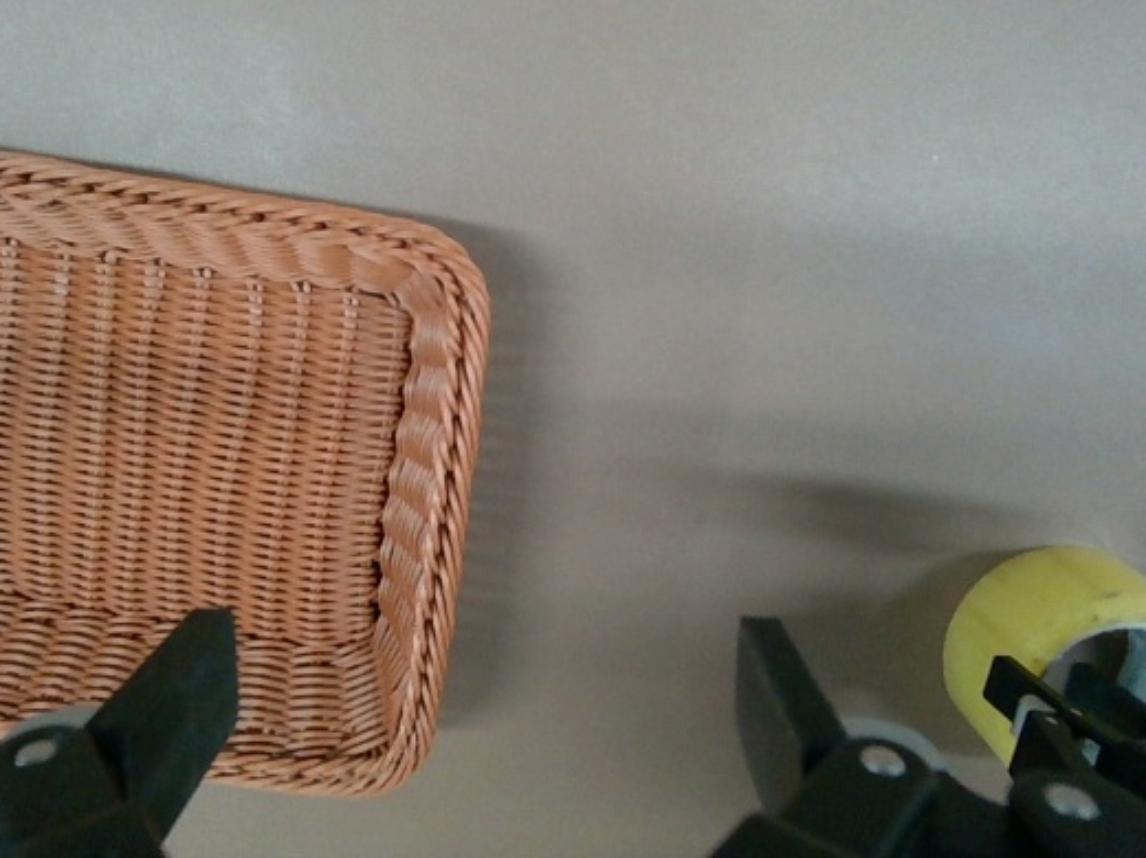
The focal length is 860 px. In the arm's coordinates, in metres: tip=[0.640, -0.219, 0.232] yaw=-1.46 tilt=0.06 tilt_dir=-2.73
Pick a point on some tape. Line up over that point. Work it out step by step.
Tape: pixel (1063, 603)
Spot straight below the gripper: (510, 400)
Offset right in the picture ≈ 0.245 m
Offset up in the picture ≈ -0.089 m
Picture right, in the arm's axes = (cos(yaw), sin(yaw)) = (cos(-1.46), sin(-1.46)) = (0.111, -0.994)
Picture up, in the arm's axes = (-sin(yaw), cos(yaw)) = (0.994, 0.111)
Move = offset right * picture right + offset up * picture up = 0.245 * (0.111, -0.994) + (-0.089) * (0.994, 0.111) = (-0.061, -0.253) m
New position = tip + move = (0.640, -0.219) + (-0.061, -0.253) = (0.579, -0.472) m
Length of the move = sqrt((-0.061)^2 + (-0.253)^2) = 0.260 m
Already lined up (within 0.02 m)? 0.260 >= 0.02, so no
